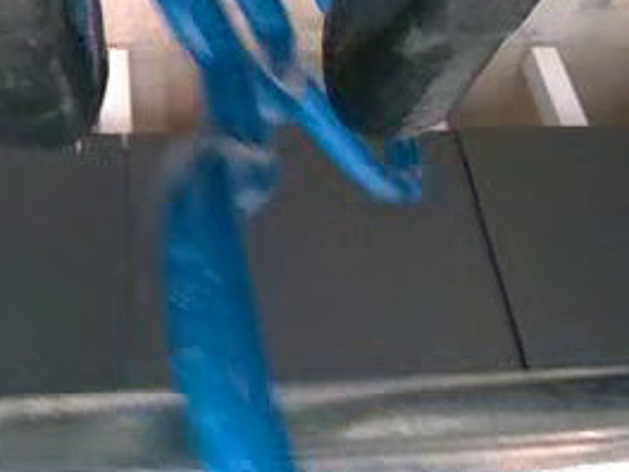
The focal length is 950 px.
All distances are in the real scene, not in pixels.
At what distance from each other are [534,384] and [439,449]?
1.7 centimetres

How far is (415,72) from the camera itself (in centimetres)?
8.7

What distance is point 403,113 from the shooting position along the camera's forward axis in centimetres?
10.0

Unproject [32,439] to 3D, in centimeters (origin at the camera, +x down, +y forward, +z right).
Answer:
(2.1, 9.8, -3.0)

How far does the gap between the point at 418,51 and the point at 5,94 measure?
0.038m

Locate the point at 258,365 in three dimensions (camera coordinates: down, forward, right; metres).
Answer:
(0.012, 0.086, -0.005)

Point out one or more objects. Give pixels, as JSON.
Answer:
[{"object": "blue hanger", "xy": [229, 382]}]

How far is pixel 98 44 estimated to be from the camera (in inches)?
3.67

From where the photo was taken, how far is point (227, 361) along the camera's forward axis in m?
0.085

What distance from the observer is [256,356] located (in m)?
0.086

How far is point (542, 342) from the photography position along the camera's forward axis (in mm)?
954

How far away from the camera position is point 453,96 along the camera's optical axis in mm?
97

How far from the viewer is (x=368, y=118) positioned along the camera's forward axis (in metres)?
0.104
